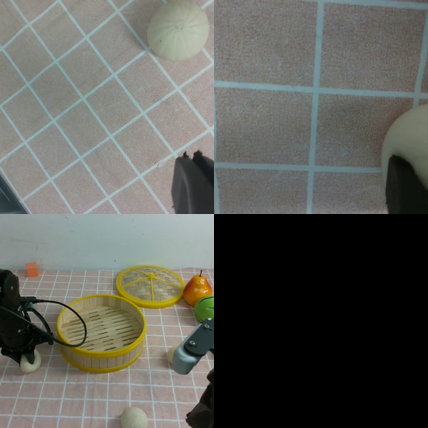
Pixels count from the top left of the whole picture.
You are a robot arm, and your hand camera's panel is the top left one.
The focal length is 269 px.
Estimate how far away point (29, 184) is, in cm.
29.0
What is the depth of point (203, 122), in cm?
25.9
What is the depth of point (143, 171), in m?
0.270
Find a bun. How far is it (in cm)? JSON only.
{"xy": [177, 30], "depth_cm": 22.5}
